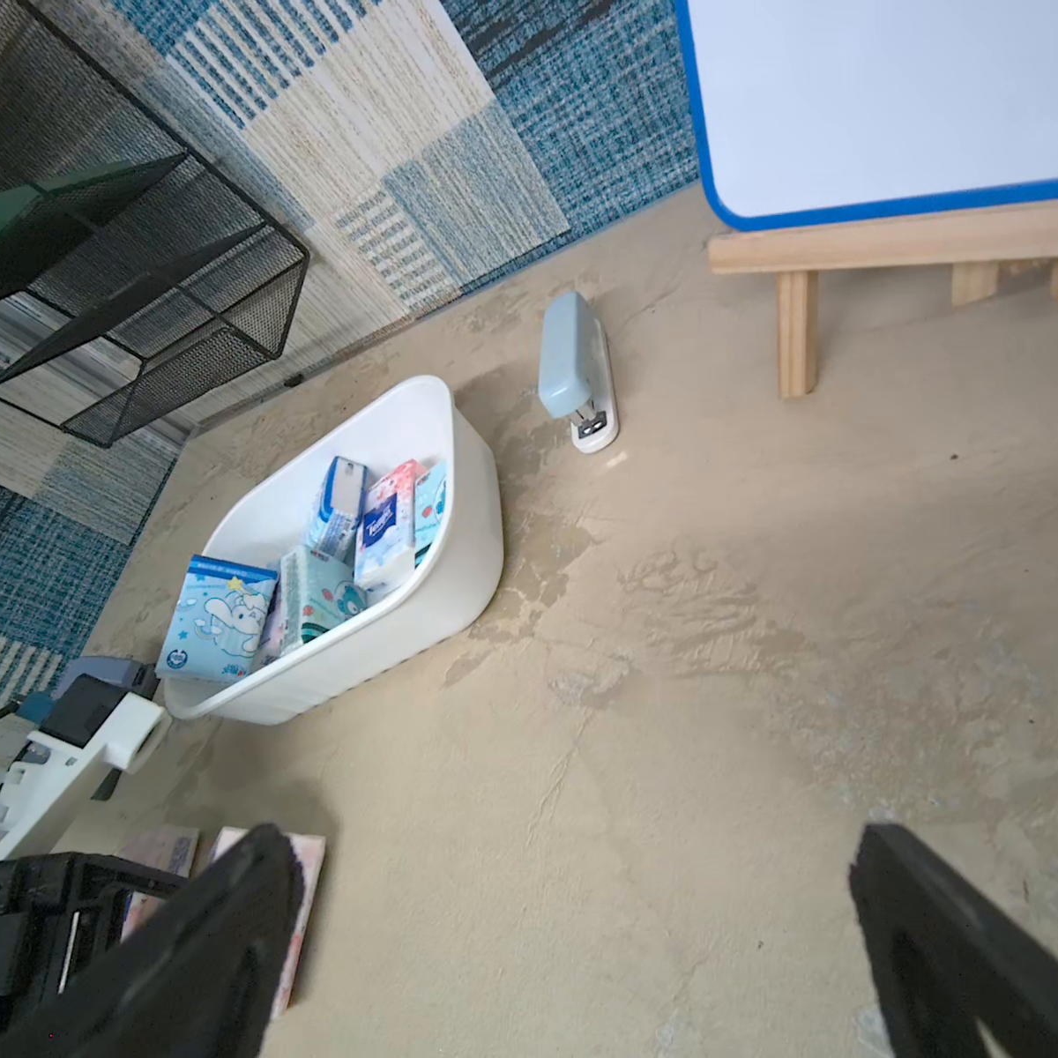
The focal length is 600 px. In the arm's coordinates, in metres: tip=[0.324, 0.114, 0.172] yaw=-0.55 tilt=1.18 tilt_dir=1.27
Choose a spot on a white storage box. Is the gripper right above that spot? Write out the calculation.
White storage box: at (472, 548)
Going straight down, the gripper lands at: (815, 943)
Offset right in the picture ≈ -0.136 m
Offset up in the picture ≈ 0.172 m
Picture right, in the arm's axes = (cos(yaw), sin(yaw)) = (cos(-0.55), sin(-0.55)) = (0.853, -0.523)
Picture up, in the arm's axes = (-sin(yaw), cos(yaw)) = (0.523, 0.853)
Move = offset right × picture right + offset up × picture up = -0.136 × (0.853, -0.523) + 0.172 × (0.523, 0.853) = (-0.026, 0.218) m
Target = tip + move = (0.324, 0.114) + (-0.026, 0.218) = (0.298, 0.332) m
Length of the move = √((-0.026)² + 0.218²) = 0.220 m
Lined up (within 0.02 m)? 0.220 ≥ 0.02, so no
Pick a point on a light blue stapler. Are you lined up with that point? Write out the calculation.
Light blue stapler: at (577, 376)
Going straight down, the gripper lands at: (815, 943)
Offset right in the picture ≈ -0.058 m
Offset up in the picture ≈ 0.245 m
Picture right, in the arm's axes = (cos(yaw), sin(yaw)) = (cos(-0.55), sin(-0.55)) = (0.853, -0.523)
Picture up, in the arm's axes = (-sin(yaw), cos(yaw)) = (0.523, 0.853)
Move = offset right × picture right + offset up × picture up = -0.058 × (0.853, -0.523) + 0.245 × (0.523, 0.853) = (0.079, 0.239) m
Target = tip + move = (0.324, 0.114) + (0.079, 0.239) = (0.403, 0.353) m
Length of the move = √(0.079² + 0.239²) = 0.252 m
Lined up (within 0.02 m)? 0.252 ≥ 0.02, so no
